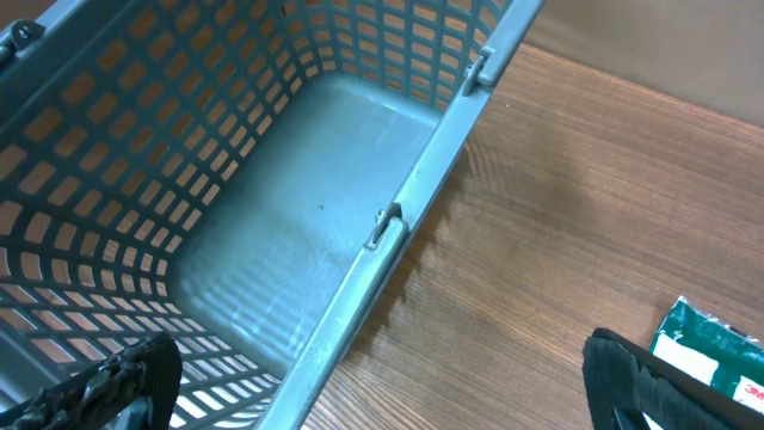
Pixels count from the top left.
How much does the wrist need to advance for the fingertips to be even with the green packet near [698, 342]? Report lengths in cm.
~22.5 cm.
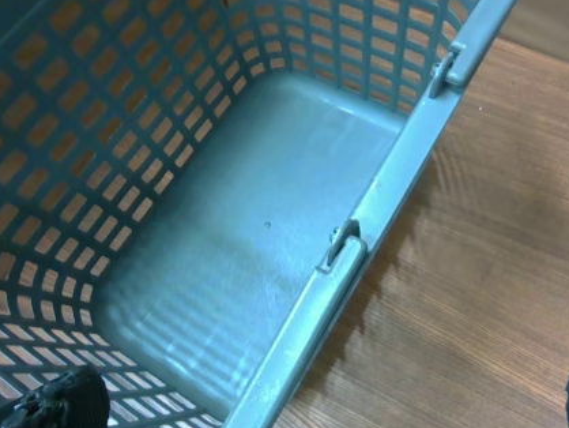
How much does the wrist need to advance for the fingertips to be even with the basket near [169, 136]? Report lengths in cm.
~36.7 cm.
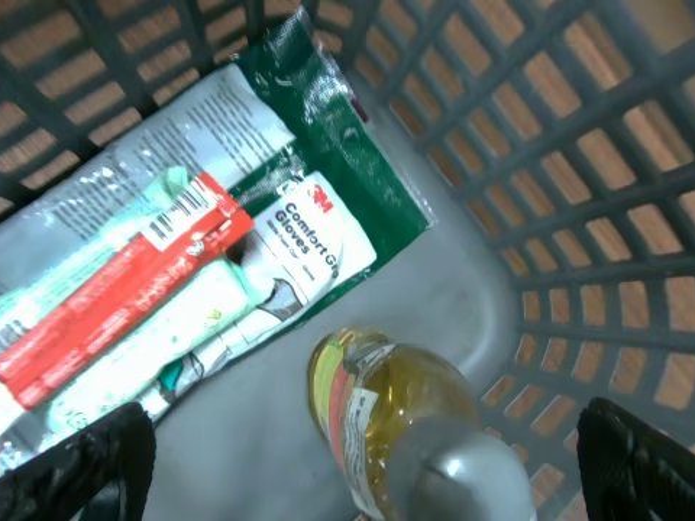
How much does the wrist need to advance for the fingertips to be even with the grey basket near [613, 120]? Report lengths in cm.
~9.7 cm.
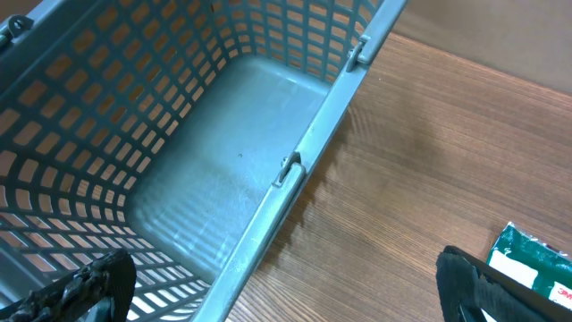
How much does the wrist need to advance for the fingertips to be even with the basket near [175, 98]? Report lengths in cm.
~37.0 cm.
